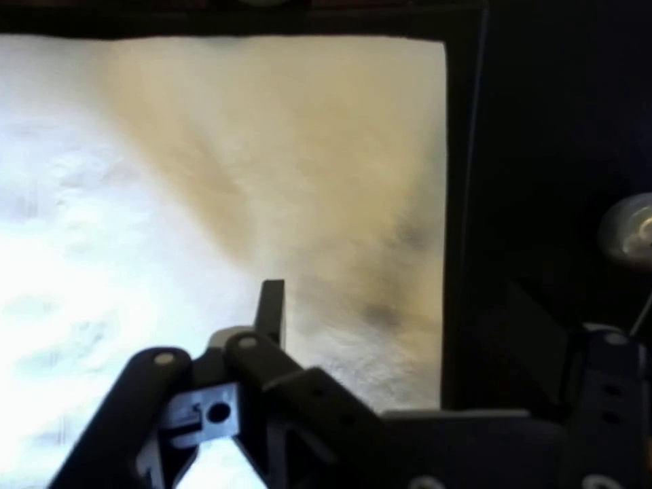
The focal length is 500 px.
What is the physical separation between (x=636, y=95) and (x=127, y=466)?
274mm

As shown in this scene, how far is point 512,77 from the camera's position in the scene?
24.7 cm

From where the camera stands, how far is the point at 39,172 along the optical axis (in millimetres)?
158

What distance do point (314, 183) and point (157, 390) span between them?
0.088 meters

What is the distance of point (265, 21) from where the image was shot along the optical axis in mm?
204

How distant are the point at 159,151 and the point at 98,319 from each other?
0.205 feet

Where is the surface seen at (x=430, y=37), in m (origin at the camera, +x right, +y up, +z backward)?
(0.042, 0.083, -0.203)

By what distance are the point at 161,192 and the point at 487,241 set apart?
6.85 inches

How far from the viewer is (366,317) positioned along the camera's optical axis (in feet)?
0.563

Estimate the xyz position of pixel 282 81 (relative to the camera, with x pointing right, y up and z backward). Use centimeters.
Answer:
(-1.4, 5.2, -15.9)

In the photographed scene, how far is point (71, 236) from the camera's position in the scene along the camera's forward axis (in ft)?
0.537

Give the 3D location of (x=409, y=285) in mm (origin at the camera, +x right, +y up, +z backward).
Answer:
(28, -14, -168)

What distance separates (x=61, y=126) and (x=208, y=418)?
0.106 meters

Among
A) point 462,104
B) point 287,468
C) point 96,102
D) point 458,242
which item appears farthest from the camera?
point 458,242

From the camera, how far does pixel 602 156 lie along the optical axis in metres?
0.258

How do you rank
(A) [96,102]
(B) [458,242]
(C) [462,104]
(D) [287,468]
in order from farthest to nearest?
(B) [458,242] → (C) [462,104] → (A) [96,102] → (D) [287,468]

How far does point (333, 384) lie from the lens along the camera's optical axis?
97mm

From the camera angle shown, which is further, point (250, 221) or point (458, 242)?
point (458, 242)

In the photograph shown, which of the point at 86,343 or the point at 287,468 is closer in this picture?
the point at 287,468

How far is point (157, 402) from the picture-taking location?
0.096m

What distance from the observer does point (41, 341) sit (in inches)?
6.68

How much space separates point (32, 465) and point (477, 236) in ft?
0.732

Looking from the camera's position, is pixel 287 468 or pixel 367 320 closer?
pixel 287 468
